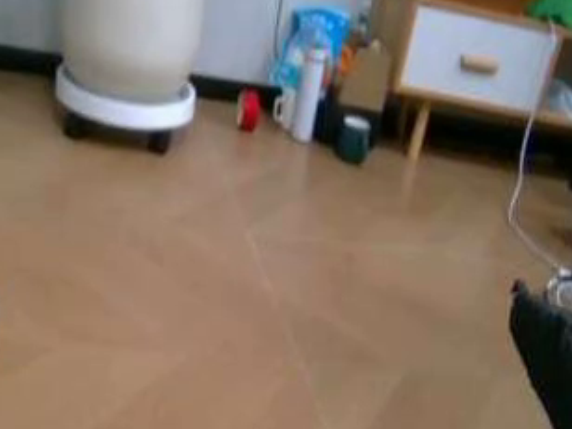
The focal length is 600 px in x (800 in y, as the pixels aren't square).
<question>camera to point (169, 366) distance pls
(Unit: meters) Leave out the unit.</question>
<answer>0.94</answer>
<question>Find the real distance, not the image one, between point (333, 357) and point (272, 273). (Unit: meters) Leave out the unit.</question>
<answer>0.23</answer>
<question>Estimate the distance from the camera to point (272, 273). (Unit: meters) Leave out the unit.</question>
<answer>1.26</answer>
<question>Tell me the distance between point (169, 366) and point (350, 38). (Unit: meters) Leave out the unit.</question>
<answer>1.34</answer>
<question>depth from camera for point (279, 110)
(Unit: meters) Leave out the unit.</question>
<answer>2.04</answer>
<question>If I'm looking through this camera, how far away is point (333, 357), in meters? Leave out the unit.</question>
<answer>1.08</answer>
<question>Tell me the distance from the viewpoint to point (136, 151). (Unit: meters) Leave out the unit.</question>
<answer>1.60</answer>
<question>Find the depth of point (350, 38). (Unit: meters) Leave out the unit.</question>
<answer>2.08</answer>
